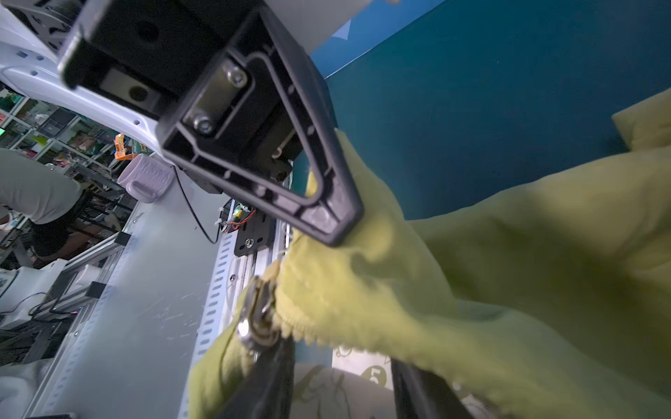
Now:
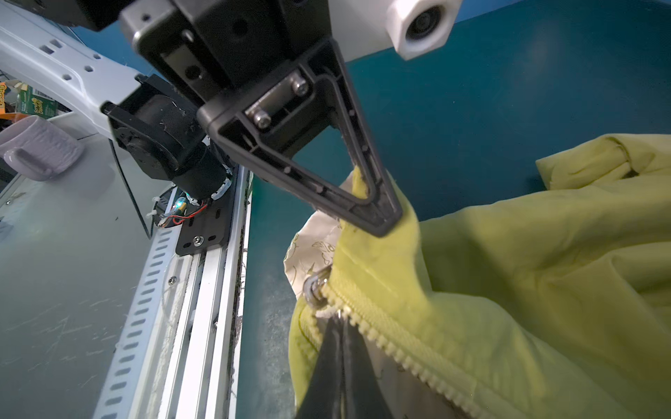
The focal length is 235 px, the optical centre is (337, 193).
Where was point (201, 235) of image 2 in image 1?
[251, 238]
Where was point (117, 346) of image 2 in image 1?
[198, 331]
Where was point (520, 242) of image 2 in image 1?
[576, 226]
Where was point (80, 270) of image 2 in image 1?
[175, 270]
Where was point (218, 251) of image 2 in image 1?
[266, 251]
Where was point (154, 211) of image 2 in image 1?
[220, 219]
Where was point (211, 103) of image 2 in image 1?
moved
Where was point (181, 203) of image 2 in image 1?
[238, 211]
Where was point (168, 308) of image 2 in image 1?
[230, 301]
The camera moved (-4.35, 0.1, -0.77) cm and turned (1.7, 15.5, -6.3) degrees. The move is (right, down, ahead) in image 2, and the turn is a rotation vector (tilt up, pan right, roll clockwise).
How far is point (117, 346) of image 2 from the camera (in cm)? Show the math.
Same point in image 1: (198, 331)
Lens distortion: small, but non-square pixels can throw off triangulation
Estimated depth ≈ 25.8 cm
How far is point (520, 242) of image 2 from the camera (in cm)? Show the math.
Same point in image 1: (576, 226)
Lens distortion: small
Without the rotation = (576, 226) rotated by (-1.7, -15.5, 6.3) degrees = (469, 244)
Parallax in x = 469 - 520 = -51 px
Pixels from centre = 469 - 337 = 132 px
Depth = (focal length × move right - pixels from centre × move ahead) / parallax = (235 × (-4.35) - 132 × (-0.77)) / (-51) = (-1022.25 - (-101.64)) / (-51) = -920.61 / (-51) = 18.1 cm
